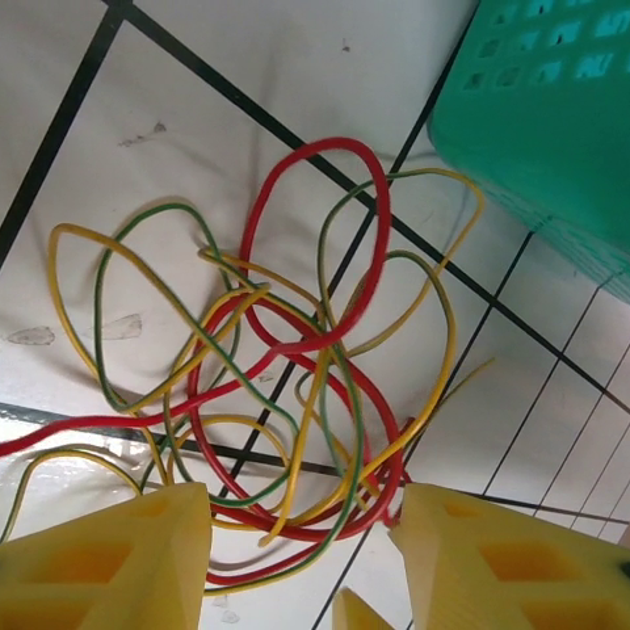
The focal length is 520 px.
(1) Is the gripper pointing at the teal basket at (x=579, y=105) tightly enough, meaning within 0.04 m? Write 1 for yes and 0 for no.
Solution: 0
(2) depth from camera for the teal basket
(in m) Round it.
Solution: about 0.13 m
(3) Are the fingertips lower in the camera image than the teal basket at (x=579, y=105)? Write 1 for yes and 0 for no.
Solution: 1
